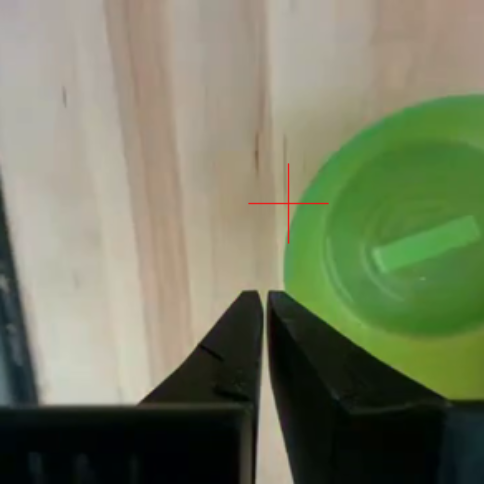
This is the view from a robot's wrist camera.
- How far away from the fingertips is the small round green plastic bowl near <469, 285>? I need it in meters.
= 0.128
